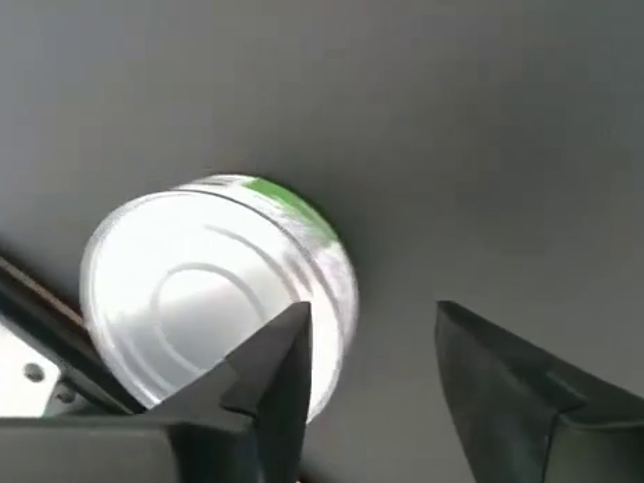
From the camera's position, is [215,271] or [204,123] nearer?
[215,271]

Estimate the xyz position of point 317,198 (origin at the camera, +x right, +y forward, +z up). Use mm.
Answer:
(-1, 153, 15)

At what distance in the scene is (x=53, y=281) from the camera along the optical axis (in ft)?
0.643

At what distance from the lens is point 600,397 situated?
60mm

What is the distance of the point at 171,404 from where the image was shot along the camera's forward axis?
2.37 inches

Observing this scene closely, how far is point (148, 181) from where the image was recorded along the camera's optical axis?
0.169 meters

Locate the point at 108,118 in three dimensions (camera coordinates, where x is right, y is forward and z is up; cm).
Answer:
(-7.8, 16.5, 4.5)

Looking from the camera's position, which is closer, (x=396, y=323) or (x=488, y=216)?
(x=488, y=216)

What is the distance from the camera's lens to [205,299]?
13.5 centimetres

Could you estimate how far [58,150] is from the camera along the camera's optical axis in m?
0.175

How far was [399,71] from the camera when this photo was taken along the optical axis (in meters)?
0.134

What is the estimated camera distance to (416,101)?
135mm

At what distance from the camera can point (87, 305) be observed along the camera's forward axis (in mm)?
151

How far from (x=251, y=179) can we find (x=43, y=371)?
12.4 cm

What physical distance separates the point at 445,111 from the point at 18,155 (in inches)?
6.55

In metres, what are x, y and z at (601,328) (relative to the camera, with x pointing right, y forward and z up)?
(0.090, 0.142, -0.028)

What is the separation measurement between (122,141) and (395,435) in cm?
15.4

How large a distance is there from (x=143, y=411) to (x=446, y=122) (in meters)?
0.160

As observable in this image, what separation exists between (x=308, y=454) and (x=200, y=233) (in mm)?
114
